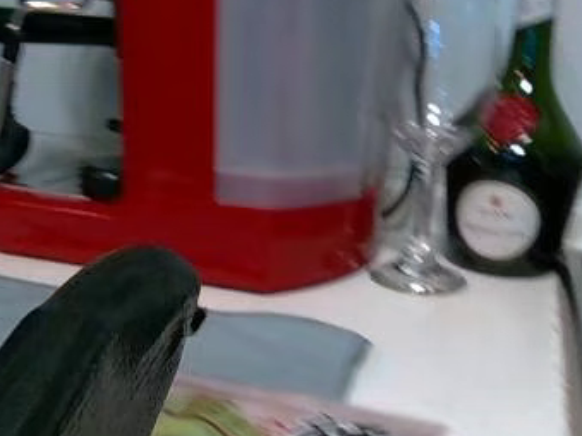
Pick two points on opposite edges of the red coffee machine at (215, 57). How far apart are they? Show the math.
True size: about 26.6 cm
Edge pixels: (2, 57), (402, 57)
Size in pixels = 402 - 2 = 400 px
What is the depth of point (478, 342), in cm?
36.7
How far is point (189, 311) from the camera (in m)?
0.102
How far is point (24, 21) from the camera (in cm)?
46.0
